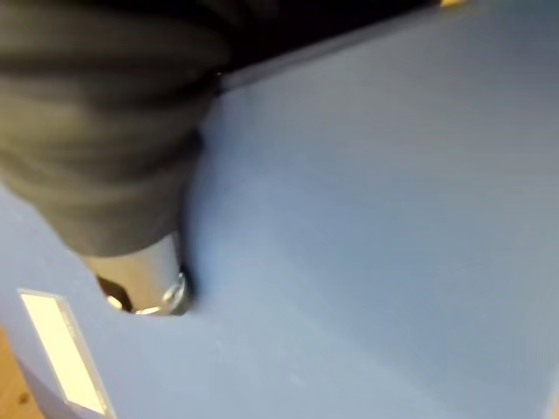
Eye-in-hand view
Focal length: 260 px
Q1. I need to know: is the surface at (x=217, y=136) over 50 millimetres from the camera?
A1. yes

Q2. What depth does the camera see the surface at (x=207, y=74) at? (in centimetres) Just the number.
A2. 5.8

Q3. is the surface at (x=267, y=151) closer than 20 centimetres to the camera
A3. yes

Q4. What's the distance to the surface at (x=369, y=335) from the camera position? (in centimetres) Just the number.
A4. 9.0

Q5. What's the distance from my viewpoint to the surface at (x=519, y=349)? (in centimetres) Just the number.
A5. 7.1

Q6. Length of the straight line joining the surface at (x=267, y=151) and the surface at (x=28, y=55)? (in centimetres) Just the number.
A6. 6.7

